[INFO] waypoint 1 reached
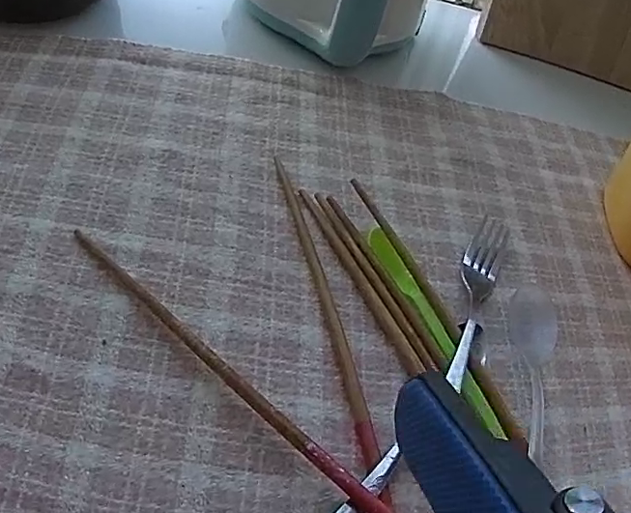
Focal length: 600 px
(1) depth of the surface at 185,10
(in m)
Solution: 0.460 m.
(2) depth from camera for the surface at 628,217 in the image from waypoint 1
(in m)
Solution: 0.394 m.
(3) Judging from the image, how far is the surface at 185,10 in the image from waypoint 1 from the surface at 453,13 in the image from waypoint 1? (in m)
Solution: 0.295 m.
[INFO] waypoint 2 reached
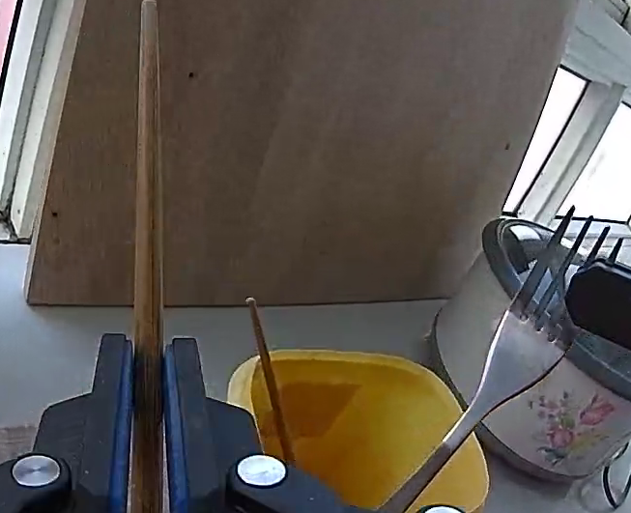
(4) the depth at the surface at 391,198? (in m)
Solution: 0.601 m.
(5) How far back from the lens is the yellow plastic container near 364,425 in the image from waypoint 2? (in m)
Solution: 0.376 m.
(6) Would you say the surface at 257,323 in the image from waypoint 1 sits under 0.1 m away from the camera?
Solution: No.
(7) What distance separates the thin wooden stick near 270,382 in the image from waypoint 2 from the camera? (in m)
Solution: 0.300 m.
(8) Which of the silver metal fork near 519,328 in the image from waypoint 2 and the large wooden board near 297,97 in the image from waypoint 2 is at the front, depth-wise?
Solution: The silver metal fork.
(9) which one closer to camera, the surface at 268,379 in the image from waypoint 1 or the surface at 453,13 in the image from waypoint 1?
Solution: The surface at 268,379 in the image from waypoint 1.
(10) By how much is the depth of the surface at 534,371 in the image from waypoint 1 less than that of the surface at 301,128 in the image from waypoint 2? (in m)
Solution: 0.174 m.
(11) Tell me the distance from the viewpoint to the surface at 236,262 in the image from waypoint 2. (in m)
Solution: 0.531 m.
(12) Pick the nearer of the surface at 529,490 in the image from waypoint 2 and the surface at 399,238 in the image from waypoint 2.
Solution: The surface at 529,490 in the image from waypoint 2.
